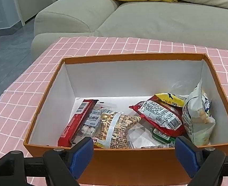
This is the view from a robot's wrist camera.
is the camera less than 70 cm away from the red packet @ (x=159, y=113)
yes
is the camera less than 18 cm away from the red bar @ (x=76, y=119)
no
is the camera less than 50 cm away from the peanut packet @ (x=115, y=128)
yes
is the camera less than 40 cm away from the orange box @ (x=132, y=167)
yes
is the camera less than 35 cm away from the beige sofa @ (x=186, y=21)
no
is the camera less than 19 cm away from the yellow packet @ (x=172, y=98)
no
